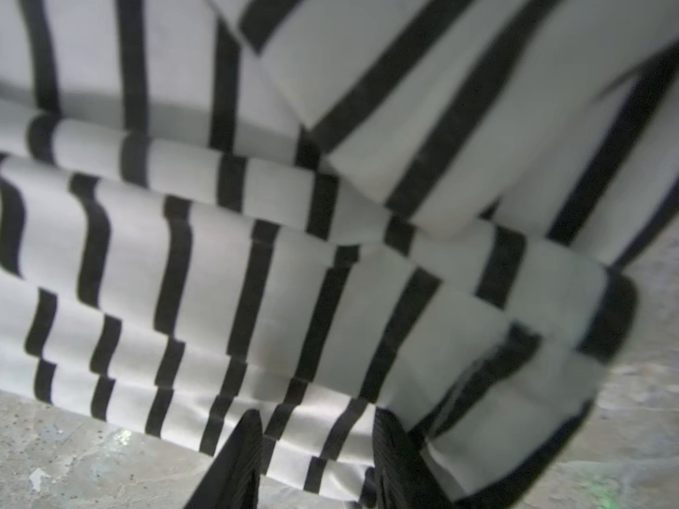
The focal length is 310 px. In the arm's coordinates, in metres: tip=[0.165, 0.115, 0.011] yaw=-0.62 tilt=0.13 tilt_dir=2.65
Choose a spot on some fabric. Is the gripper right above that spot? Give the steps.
Fabric: at (234, 197)
Spot straight below the gripper: (312, 424)
Error right in the picture ~ -0.018 m
Error up in the picture ~ 0.066 m
Picture right, in the arm's axes = (cos(yaw), sin(yaw)) = (cos(-0.62), sin(-0.62)) = (0.814, -0.581)
Picture up, in the arm's axes = (-sin(yaw), cos(yaw)) = (0.581, 0.814)
Move = error right * picture right + error up * picture up = -0.018 * (0.814, -0.581) + 0.066 * (0.581, 0.814) = (0.024, 0.064) m
Target = tip + move = (0.165, 0.115) + (0.024, 0.064) = (0.189, 0.179) m
Length of the move = sqrt(0.024**2 + 0.064**2) = 0.068 m
Lined up (within 0.02 m)? 0.068 >= 0.02, so no
